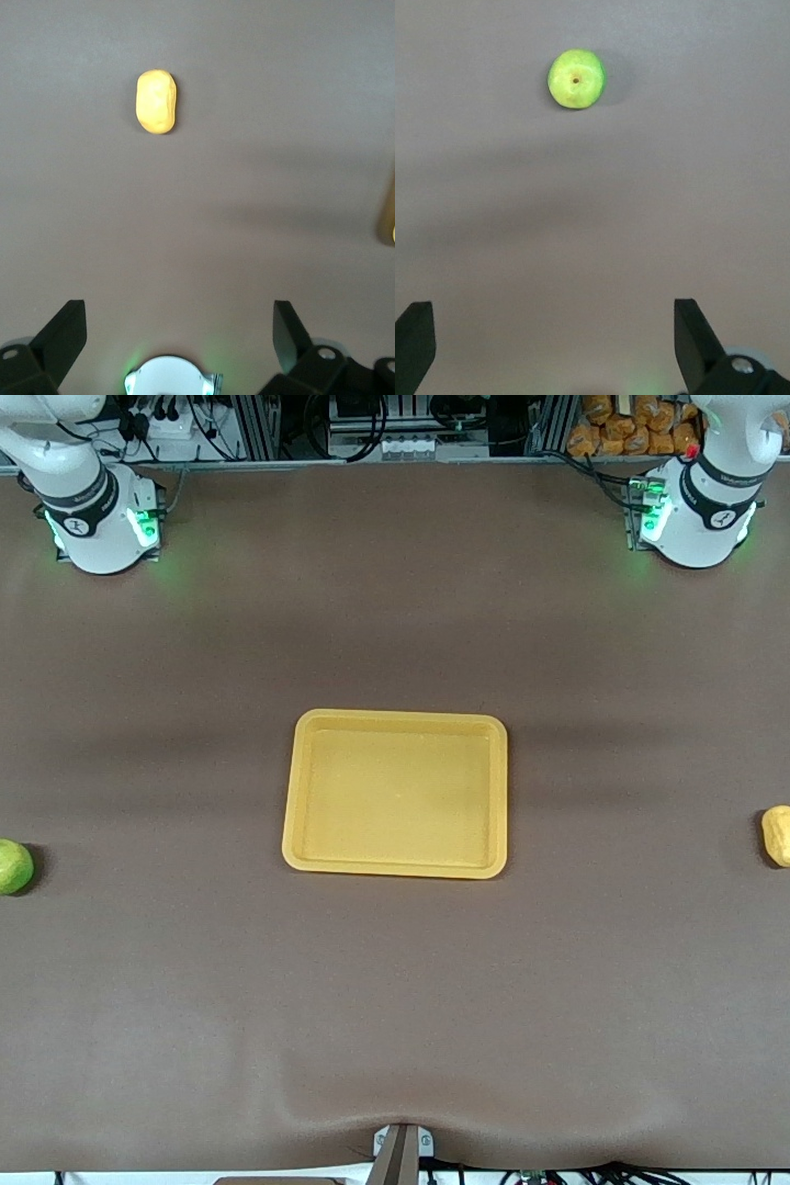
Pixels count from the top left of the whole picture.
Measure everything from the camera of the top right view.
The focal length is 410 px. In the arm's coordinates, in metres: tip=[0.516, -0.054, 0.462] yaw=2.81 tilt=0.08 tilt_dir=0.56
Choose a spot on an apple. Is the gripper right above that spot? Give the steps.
Apple: at (577, 78)
Going straight down, the gripper lands at: (586, 144)
Error right in the image ≈ -0.011 m
Error up in the image ≈ 0.096 m
Image right, in the arm's axes = (cos(yaw), sin(yaw)) = (cos(2.81), sin(2.81)) = (-0.946, 0.326)
Image up, in the arm's axes = (-sin(yaw), cos(yaw)) = (-0.326, -0.946)
Move = error right × image right + error up × image up = -0.011 × (-0.946, 0.326) + 0.096 × (-0.326, -0.946) = (-0.021, -0.094) m
New position = tip + move = (0.516, -0.054) + (-0.021, -0.094) = (0.495, -0.148) m
Distance to move = √((-0.021)² + (-0.094)²) = 0.096 m
Lined up (within 0.02 m)? 0.096 ≥ 0.02, so no
